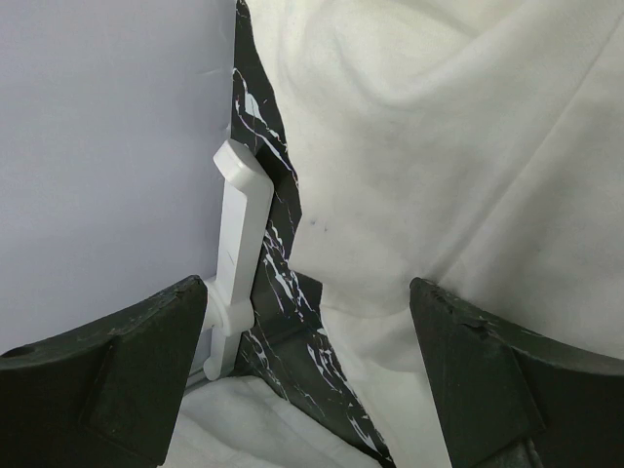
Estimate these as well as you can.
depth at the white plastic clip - 255 mm.
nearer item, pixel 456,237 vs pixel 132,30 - Pixel 456,237.
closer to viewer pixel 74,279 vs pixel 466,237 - Pixel 466,237.
